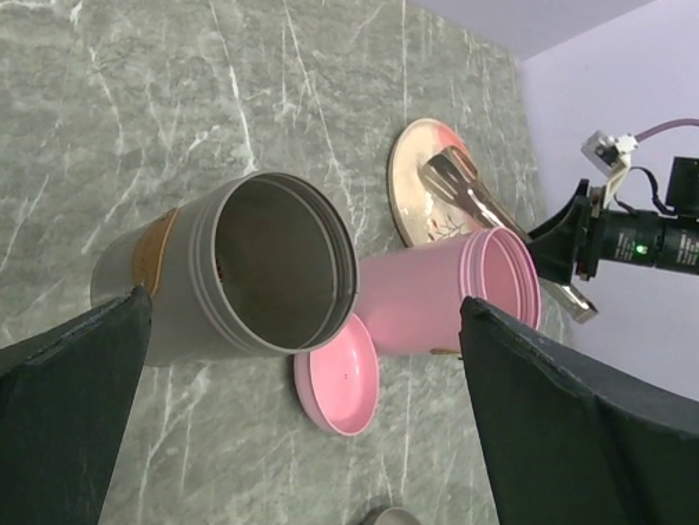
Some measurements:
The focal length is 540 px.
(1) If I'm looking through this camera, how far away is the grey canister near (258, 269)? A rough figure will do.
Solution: 41 centimetres.
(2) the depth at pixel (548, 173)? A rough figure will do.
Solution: 99 centimetres.
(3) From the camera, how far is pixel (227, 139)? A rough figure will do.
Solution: 48 centimetres.
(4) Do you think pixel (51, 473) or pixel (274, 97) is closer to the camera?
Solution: Pixel (51, 473).
